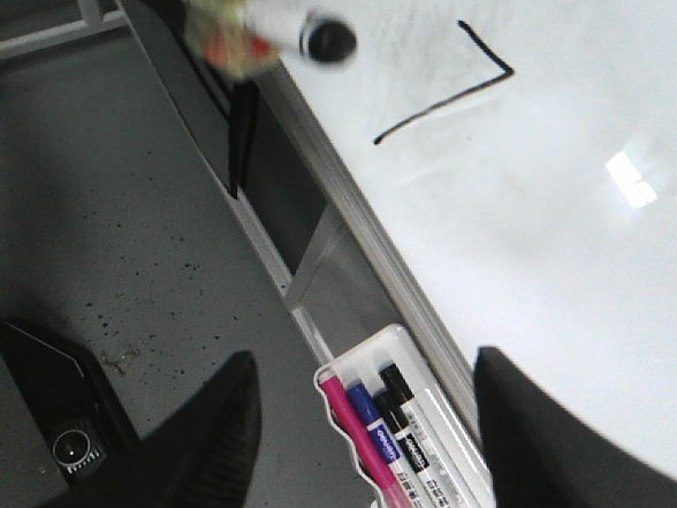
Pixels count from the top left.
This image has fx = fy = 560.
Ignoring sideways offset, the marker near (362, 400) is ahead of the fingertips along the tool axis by 267 mm.
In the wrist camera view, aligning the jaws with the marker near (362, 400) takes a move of 5 mm left and 203 mm down.
